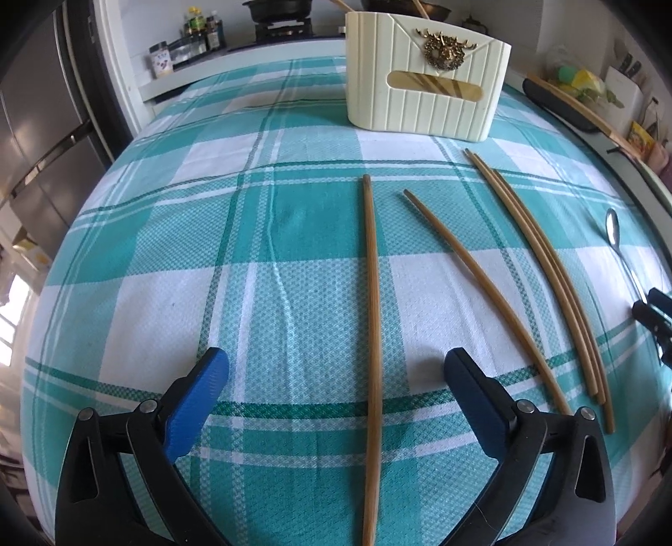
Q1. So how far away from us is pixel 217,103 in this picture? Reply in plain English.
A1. The distance between the lens and pixel 217,103 is 31.7 centimetres.

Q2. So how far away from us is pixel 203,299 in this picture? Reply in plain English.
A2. The distance between the lens and pixel 203,299 is 13.0 centimetres.

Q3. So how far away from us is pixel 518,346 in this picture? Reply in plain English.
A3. The distance between the lens and pixel 518,346 is 10.8 centimetres.

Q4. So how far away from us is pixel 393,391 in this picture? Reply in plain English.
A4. The distance between the lens and pixel 393,391 is 10.3 centimetres.

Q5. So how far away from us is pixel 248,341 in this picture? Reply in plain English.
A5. The distance between the lens and pixel 248,341 is 11.7 centimetres.

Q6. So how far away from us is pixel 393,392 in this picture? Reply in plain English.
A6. The distance between the lens and pixel 393,392 is 10.3 centimetres.

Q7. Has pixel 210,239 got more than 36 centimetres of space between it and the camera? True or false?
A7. False

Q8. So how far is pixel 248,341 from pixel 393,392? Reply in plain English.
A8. Between pixel 248,341 and pixel 393,392, the distance is 7.1 centimetres.

